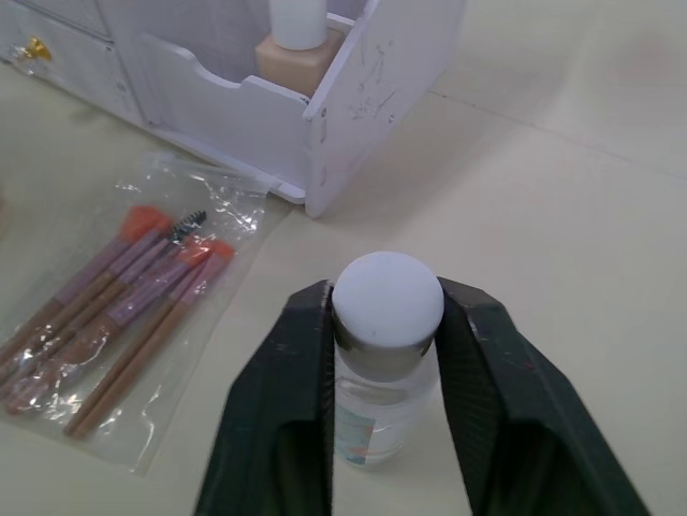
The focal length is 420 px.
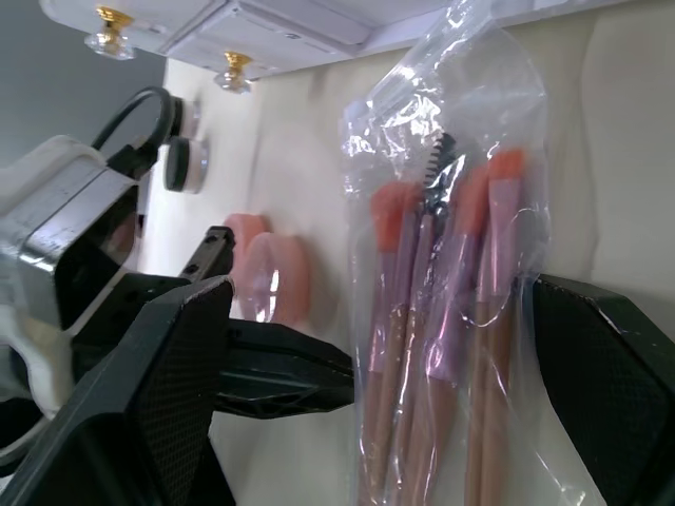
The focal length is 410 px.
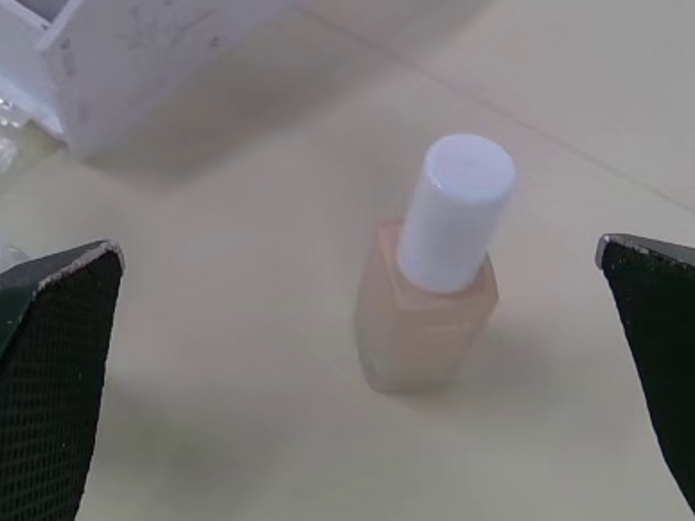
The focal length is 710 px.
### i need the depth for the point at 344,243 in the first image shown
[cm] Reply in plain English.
Roughly 22.0 cm.

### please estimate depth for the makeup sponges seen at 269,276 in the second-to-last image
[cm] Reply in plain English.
Its depth is about 19.4 cm.

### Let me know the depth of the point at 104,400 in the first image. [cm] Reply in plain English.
About 16.7 cm from the camera.

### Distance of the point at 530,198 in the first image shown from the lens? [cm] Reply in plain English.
The point at 530,198 in the first image shown sits about 24.6 cm away.

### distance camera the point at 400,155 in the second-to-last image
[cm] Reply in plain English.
12.8 cm or so.

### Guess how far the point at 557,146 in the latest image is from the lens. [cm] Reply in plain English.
I'd estimate 33.0 cm.

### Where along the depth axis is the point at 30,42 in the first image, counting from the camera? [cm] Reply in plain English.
Roughly 25.1 cm from the viewpoint.

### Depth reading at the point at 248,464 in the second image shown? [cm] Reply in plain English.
It's roughly 23.4 cm from the lens.

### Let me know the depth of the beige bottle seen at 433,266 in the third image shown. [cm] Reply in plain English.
It's about 19.5 cm away.

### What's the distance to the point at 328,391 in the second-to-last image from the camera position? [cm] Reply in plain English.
Roughly 13.0 cm.

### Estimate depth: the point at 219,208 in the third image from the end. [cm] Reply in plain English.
Roughly 22.8 cm.

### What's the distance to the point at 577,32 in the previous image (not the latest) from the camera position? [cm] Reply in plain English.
About 9.3 cm.

